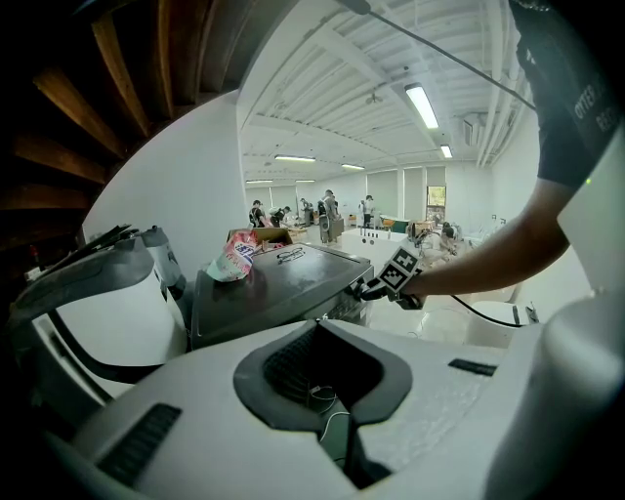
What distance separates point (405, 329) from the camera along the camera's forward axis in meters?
1.501

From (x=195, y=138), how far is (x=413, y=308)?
203.2 cm

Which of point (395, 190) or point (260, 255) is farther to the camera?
point (395, 190)

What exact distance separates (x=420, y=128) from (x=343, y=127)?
59.40 inches

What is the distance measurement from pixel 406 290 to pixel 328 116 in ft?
9.949

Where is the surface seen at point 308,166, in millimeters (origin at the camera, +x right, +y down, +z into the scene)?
(-220, -2909, 4857)

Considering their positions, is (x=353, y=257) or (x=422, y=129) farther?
(x=422, y=129)

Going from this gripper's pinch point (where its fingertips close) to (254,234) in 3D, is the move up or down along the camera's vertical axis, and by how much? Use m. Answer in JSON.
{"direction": "up", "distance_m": 0.116}

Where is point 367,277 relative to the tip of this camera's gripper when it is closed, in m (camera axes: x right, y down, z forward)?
(0.184, 0.053, 0.401)

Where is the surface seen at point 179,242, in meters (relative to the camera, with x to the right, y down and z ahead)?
(-1.324, -0.055, 1.154)

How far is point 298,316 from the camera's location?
0.327m

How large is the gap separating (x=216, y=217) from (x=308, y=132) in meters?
2.402

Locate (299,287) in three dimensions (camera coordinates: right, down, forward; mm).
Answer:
(-46, 121, 443)

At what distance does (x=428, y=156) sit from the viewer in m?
3.516

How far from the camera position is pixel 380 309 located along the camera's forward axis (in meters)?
1.904

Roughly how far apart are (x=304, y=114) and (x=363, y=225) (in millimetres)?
3959

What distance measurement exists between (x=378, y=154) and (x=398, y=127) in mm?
1793

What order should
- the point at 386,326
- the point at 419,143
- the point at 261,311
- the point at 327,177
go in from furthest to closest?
the point at 327,177, the point at 419,143, the point at 386,326, the point at 261,311

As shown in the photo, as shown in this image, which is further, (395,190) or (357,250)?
(395,190)

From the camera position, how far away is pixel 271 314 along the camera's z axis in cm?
33.2

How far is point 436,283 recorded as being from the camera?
29.0cm

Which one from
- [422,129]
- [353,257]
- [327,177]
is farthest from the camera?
[327,177]

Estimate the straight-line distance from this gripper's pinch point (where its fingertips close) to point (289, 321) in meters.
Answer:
0.242

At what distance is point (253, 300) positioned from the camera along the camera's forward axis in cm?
39.2

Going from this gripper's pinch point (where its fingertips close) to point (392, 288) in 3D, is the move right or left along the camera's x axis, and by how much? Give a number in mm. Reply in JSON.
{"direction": "right", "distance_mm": 187}

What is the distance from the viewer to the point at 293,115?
2007 millimetres

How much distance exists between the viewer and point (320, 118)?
2.170 metres
